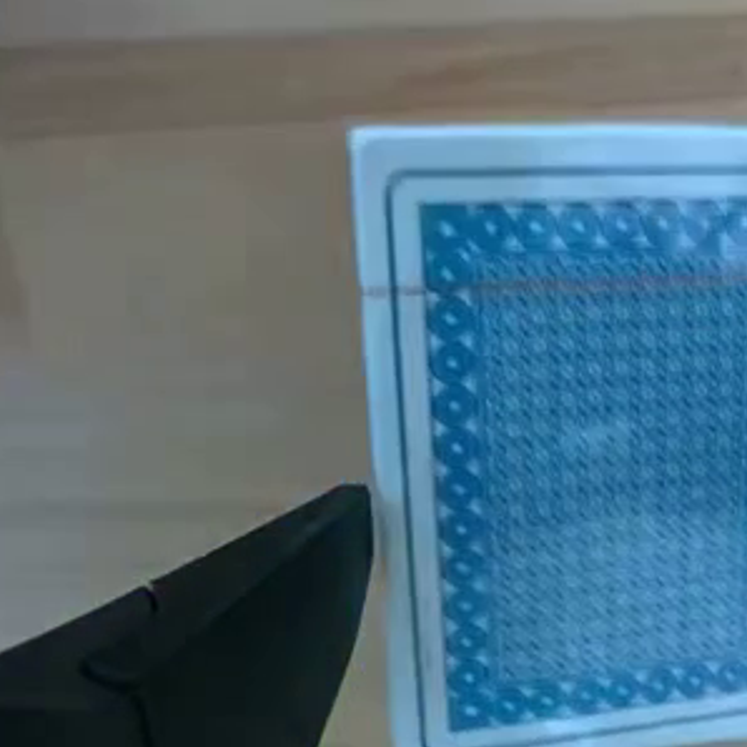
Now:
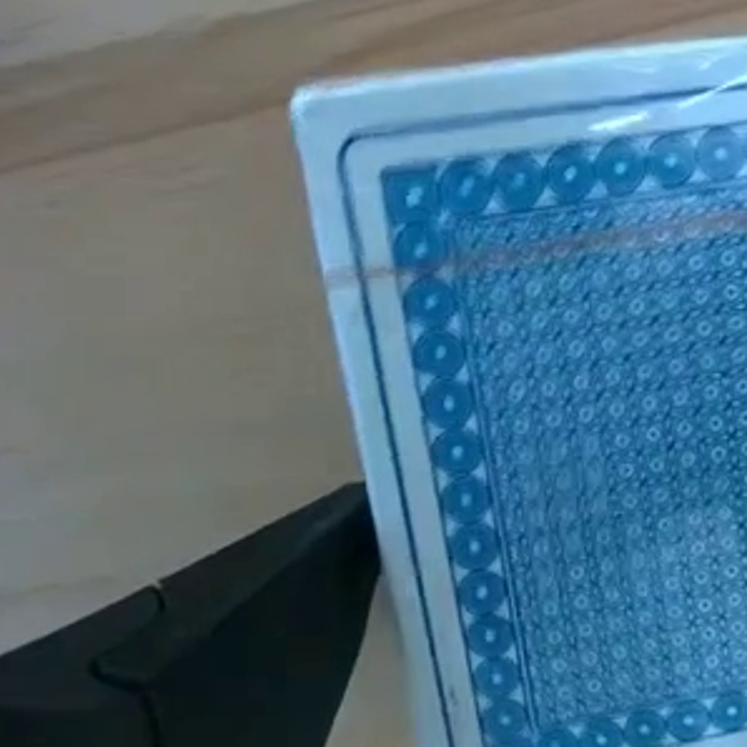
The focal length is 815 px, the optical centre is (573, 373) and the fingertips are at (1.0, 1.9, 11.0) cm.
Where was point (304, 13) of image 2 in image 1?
[385, 38]
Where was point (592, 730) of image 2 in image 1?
[541, 693]
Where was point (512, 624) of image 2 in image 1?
[485, 597]
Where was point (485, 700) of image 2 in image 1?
[453, 660]
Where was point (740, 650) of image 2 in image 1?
[673, 635]
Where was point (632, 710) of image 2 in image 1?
[576, 678]
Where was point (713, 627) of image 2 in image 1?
[651, 614]
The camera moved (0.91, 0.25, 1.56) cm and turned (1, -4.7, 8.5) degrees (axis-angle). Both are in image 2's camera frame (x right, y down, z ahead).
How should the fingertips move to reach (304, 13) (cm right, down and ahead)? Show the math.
Match in image 1: (385, 38)
Lens distortion: small
With the camera's turn undone = (385, 38) rotated by (-1, 4.7, -8.5) degrees = (410, 86)
Parallax in x = 410 − 304 = 106 px
Pixels from centre = 410 − 573 = -163 px
Depth = (focal length × move right − pixels from centre × move ahead) / parallax = (815 × 0.91 − (-163) × 1.56) / 106 = (741.65 − (-254.28)) / 106 = 995.93 / 106 = 9.4 cm
Right of the camera = (x − centre x) × depth / focal length = (304 − 573) × 9.4 / 815 = -3.1 cm
Down from the camera = (y − centre y) × depth / focal length = (13 − 373) × 9.4 / 815 = -4.2 cm
From the fingertips = (right, down, depth) − fingertips = (-3.1, -4.2, 9.4) − (1.0, 1.9, 11.0) = (-4.1, -6.1, -1.6) cm
Between the fingers? no
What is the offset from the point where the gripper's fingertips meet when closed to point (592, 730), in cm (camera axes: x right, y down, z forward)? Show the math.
Match in image 1: (541, 693)
Lens distortion: small
With the camera's turn undone = (541, 693) rotated by (-1, 4.7, -8.5) degrees = (657, 707)
Parallax in x = 657 − 592 = 65 px
Pixels from centre = 657 − 573 = 84 px
Depth = (focal length × move right − pixels from centre × move ahead) / parallax = (815 × 0.91 − 84 × 1.56) / 65 = (741.65 − 131.04) / 65 = 610.61 / 65 = 9.4 cm
Right of the camera = (x − centre x) × depth / focal length = (592 − 573) × 9.4 / 815 = 0.2 cm
Down from the camera = (y − centre y) × depth / focal length = (730 − 373) × 9.4 / 815 = 4.1 cm
From the fingertips = (right, down, depth) − fingertips = (0.2, 4.1, 9.4) − (1.0, 1.9, 11.0) = (-0.8, 2.2, -1.6) cm
Between the fingers? maybe
